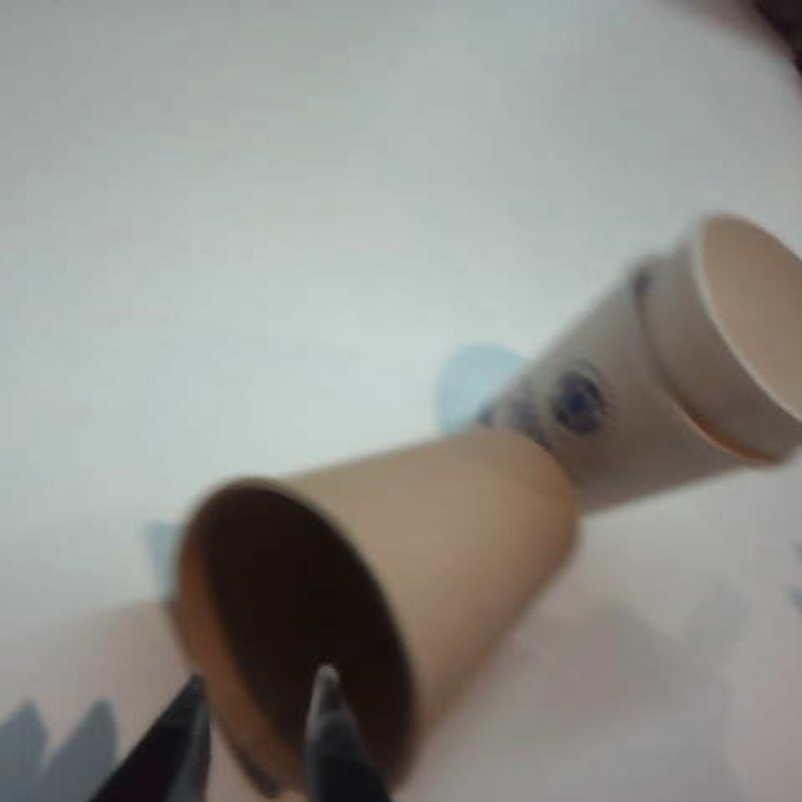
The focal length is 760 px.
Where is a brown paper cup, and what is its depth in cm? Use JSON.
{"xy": [385, 567], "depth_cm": 15.1}
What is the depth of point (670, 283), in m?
0.202
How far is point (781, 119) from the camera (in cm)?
64.5
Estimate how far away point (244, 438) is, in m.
0.235
